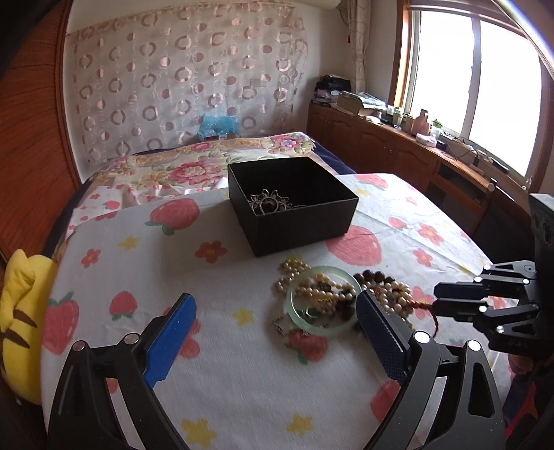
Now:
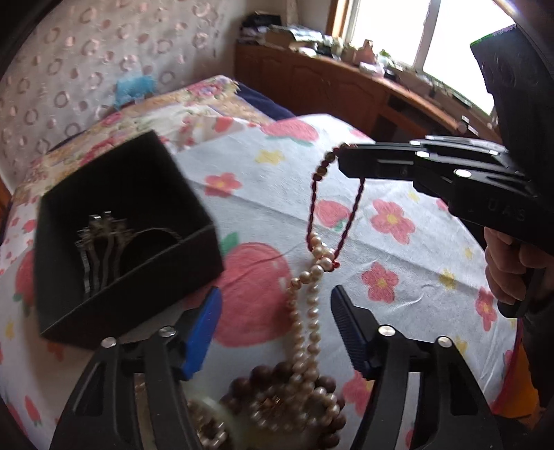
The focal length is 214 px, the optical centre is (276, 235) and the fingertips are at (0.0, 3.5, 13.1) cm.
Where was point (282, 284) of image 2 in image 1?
[374, 245]
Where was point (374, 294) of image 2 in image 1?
[420, 261]
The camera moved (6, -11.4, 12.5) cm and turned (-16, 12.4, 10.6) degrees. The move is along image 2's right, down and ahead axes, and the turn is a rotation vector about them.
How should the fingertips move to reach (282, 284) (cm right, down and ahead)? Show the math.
In image 1: (374, 245)
Lens distortion: small
Corrected for the turn = (374, 245) rotated by (16, -12.4, -10.6) degrees = (319, 172)
Parallax in y = 172 - 284 = -112 px
Pixels from centre = 172 - 235 = -63 px
Depth = (focal length * move down - pixels from centre * move ahead) / parallax = (214 * (-11.4) - (-63) * 12.5) / (-112) = (-2439.6 - (-787.5)) / (-112) = -1652.1 / (-112) = 14.8 cm
Right of the camera = (x - centre x) * depth / focal length = (282 - 276) * 14.8 / 214 = 0.4 cm
Down from the camera = (y - centre y) * depth / focal length = (284 - 235) * 14.8 / 214 = 3.4 cm
From the fingertips = (right, down, depth) - fingertips = (0.4, 3.4, 14.8) - (0.0, 3.5, 13.1) = (0.4, -0.1, 1.7) cm
Is that point where the fingertips would close? no
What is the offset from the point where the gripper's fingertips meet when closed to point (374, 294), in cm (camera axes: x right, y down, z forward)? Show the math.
In image 1: (420, 261)
Lens distortion: large, but it has little effect on this depth
Corrected for the turn = (420, 261) rotated by (16, -12.4, -10.6) degrees = (359, 181)
Parallax in y = 181 - 294 = -113 px
Pixels from centre = 181 - 235 = -54 px
Depth = (focal length * move down - pixels from centre * move ahead) / parallax = (214 * (-11.4) - (-54) * 12.5) / (-113) = (-2439.6 - (-675)) / (-113) = -1764.6 / (-113) = 15.6 cm
Right of the camera ~ 8.0 cm
Down from the camera ~ 4.8 cm
From the fingertips = (right, down, depth) - fingertips = (8.0, 4.8, 15.6) - (0.0, 3.5, 13.1) = (8.0, 1.3, 2.5) cm
Is that point where the fingertips would close? no
